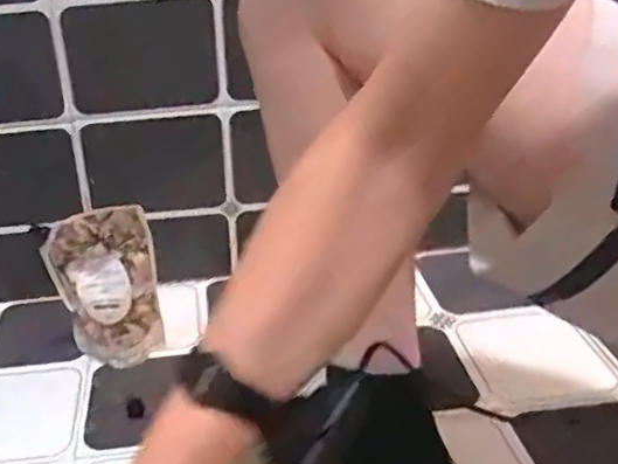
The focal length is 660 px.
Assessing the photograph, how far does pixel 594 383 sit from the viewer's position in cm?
76.8

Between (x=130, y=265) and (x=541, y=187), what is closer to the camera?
(x=541, y=187)

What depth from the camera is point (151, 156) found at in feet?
2.772

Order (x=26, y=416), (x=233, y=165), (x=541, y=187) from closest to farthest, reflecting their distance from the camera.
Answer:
(x=541, y=187) < (x=26, y=416) < (x=233, y=165)

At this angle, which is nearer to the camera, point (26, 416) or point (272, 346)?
point (272, 346)

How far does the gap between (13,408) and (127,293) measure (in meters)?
0.190

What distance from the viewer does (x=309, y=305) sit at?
1.171 ft

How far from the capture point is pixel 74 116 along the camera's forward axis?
0.803 meters

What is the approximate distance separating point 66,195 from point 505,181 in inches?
24.75

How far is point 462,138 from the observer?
0.357m

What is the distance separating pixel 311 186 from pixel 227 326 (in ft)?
0.287

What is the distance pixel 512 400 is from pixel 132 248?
1.477ft

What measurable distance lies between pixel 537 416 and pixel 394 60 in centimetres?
52.4

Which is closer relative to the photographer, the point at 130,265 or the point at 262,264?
the point at 262,264

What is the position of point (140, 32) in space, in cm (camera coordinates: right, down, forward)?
(-21.1, -25.2, 79.7)

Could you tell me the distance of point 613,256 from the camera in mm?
439

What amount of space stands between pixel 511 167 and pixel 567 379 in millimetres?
398

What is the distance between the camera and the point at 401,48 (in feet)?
1.116

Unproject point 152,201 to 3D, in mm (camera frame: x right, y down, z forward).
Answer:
(-212, -41, 872)

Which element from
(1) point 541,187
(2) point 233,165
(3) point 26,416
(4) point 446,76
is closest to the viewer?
(4) point 446,76

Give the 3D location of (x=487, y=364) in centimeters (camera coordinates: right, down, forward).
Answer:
(20.2, 15.2, 82.4)

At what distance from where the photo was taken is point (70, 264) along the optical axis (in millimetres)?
745

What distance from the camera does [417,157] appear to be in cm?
35.5
